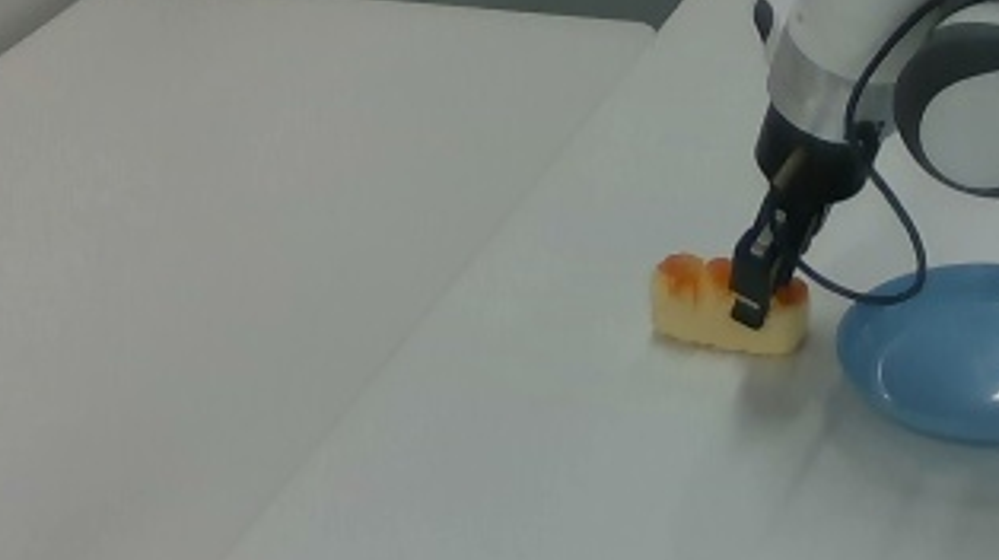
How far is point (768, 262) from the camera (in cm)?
120.7
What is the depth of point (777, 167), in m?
1.194
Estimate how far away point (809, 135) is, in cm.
119.1
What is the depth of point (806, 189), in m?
1.194
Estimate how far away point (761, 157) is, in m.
1.205
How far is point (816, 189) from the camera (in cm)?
119.3
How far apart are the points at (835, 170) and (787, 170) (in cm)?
3.0
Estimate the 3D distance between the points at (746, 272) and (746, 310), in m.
0.063
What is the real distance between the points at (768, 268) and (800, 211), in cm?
4.2
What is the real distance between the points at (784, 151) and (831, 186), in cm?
3.7
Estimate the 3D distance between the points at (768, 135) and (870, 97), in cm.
8.4
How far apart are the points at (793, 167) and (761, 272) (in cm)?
7.1
